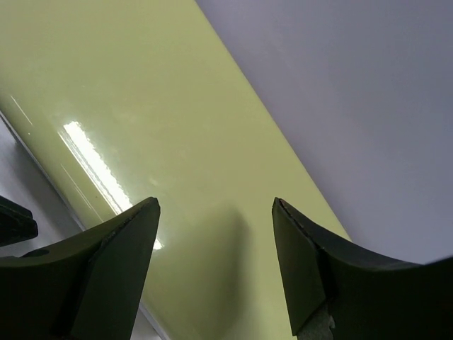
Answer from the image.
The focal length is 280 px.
Left or right of the gripper: the lid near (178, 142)?
left
Compute the depth of the lid in camera coordinates. Measure in inches.
6.5
